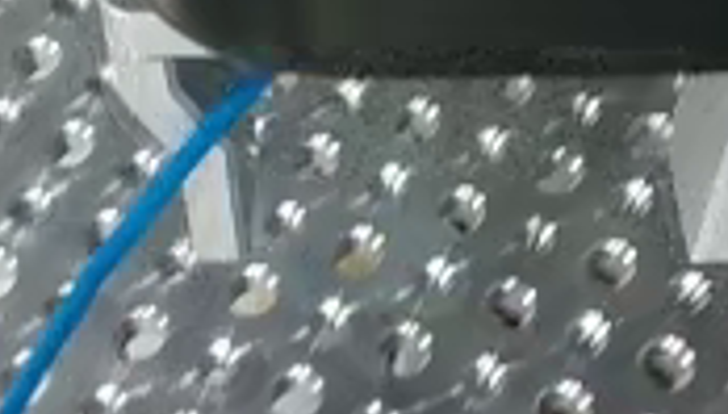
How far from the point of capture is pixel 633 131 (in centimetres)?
23.6

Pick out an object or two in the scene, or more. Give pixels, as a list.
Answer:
- blue cable (35, 353)

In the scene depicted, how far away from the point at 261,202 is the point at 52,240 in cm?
3.7

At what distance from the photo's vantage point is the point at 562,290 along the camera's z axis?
22.2 cm

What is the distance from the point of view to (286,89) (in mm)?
238

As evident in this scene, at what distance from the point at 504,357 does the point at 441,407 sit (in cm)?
1.4

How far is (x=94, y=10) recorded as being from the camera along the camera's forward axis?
244 mm

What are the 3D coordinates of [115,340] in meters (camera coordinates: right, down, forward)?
(-0.042, 0.022, 0.214)

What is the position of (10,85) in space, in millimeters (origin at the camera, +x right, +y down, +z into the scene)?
(-66, -23, 236)

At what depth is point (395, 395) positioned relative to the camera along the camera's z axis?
21.2 cm

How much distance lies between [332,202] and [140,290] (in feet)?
0.122

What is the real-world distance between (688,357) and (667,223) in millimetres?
25

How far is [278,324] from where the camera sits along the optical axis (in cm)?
21.7

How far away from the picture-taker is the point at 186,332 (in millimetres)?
215

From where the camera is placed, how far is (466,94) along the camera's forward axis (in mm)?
239
